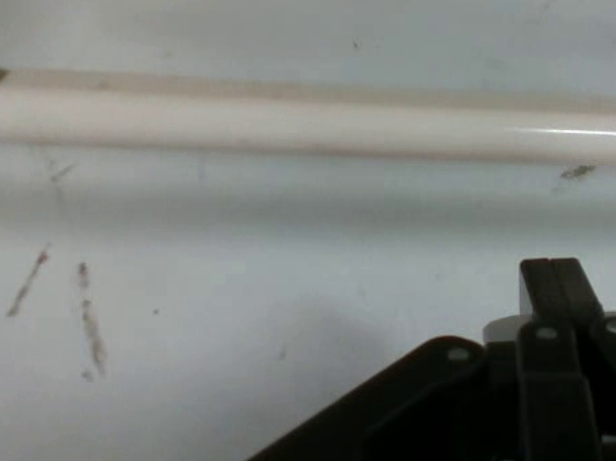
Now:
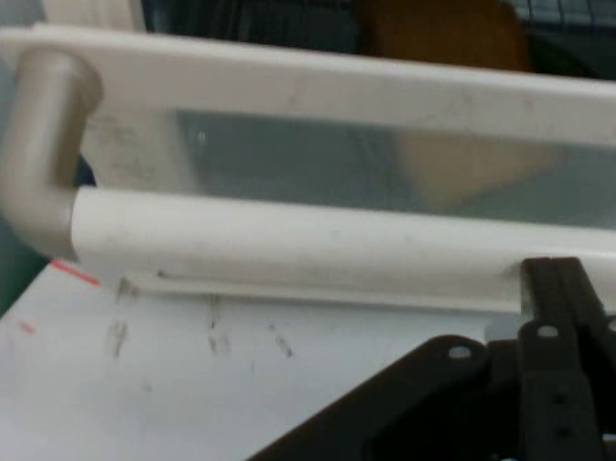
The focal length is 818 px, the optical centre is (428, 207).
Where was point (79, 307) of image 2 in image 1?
out of view
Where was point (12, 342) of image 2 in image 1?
out of view
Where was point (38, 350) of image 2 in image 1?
out of view
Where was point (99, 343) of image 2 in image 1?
out of view
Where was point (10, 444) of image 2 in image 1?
out of view
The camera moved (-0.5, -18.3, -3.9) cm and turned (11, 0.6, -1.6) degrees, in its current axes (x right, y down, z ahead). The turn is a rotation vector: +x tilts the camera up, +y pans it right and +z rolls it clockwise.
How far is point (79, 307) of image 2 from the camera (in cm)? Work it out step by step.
Same point in image 1: out of view, so can't triangulate
Estimated depth ≈ 48.7 cm
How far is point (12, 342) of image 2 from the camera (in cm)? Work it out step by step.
Same point in image 1: out of view, so can't triangulate
Estimated depth ≈ 46.8 cm
